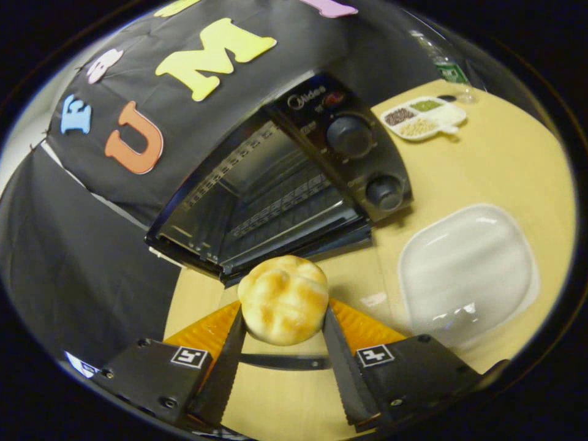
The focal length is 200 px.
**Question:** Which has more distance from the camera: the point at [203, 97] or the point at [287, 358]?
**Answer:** point at [203, 97]

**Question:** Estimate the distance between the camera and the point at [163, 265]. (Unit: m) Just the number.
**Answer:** 0.665

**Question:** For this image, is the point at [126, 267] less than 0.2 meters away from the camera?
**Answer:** no

